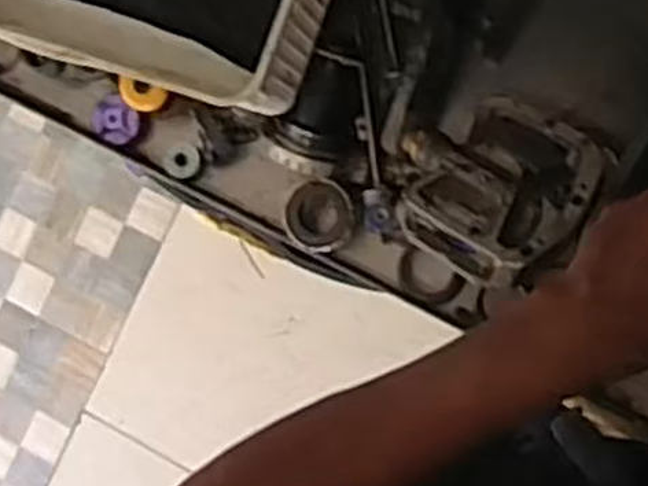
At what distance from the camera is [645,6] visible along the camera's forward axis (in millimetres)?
574

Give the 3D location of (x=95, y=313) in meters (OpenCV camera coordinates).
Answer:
(-0.362, 0.112, 1.561)

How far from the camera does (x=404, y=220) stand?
56.1 cm

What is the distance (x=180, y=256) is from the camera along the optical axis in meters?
1.507

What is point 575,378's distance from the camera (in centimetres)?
44.7

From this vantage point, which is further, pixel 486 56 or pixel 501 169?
pixel 486 56

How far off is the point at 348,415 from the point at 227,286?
106.0 centimetres

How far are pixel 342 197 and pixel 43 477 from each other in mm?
1140

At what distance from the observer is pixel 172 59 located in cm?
58.4

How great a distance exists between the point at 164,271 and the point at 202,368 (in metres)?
0.163

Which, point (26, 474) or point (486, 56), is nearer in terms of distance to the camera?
point (486, 56)

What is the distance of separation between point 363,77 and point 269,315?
3.069 ft

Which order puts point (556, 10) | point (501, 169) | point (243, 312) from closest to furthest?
point (501, 169) → point (556, 10) → point (243, 312)

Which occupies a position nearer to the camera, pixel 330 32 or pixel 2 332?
pixel 330 32

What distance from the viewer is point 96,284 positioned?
1570mm

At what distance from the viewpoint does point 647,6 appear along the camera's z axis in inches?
22.61

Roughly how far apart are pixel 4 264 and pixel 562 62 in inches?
47.49

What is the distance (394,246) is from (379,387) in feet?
0.516

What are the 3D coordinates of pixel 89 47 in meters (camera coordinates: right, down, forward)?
(-0.141, -0.118, 0.598)

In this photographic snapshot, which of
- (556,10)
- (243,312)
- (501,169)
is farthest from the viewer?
(243,312)

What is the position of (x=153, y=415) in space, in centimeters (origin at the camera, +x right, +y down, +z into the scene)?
(-26.8, 27.1, 153.9)

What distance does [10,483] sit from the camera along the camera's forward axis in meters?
1.577

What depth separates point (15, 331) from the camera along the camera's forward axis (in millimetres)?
1587
